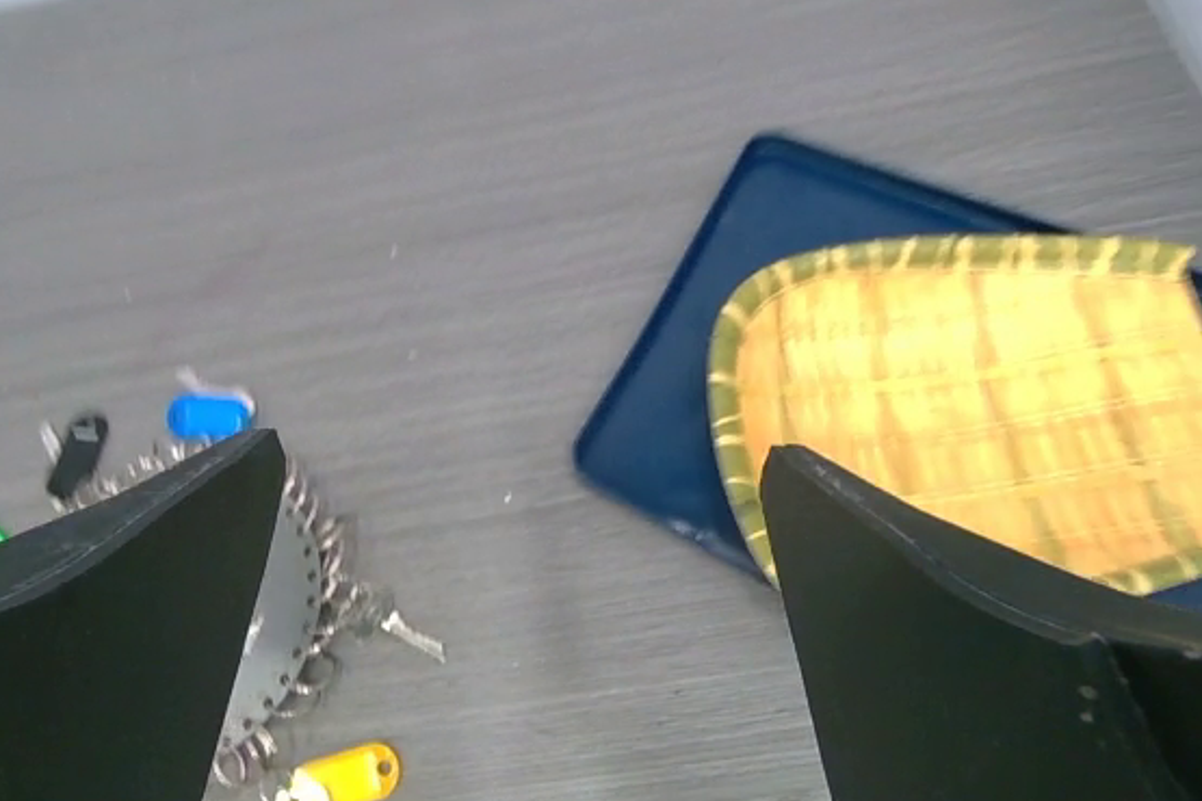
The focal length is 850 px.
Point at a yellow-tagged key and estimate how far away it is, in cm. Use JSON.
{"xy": [358, 778], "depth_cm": 34.5}
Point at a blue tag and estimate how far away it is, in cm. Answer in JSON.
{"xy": [198, 414], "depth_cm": 42.6}
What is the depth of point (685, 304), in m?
0.410
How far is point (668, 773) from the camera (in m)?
0.331
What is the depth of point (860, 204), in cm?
41.8
